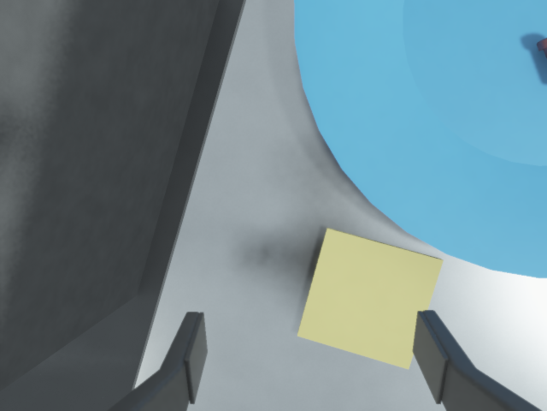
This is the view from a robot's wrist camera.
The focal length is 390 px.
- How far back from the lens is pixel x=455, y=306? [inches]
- Roughly 8.3 inches
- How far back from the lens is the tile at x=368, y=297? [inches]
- Roughly 8.4 inches
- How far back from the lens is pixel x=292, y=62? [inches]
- Roughly 8.2 inches
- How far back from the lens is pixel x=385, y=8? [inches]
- Roughly 7.7 inches
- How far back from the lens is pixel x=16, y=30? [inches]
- Roughly 19.0 inches
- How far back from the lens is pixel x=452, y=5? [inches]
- Roughly 7.6 inches
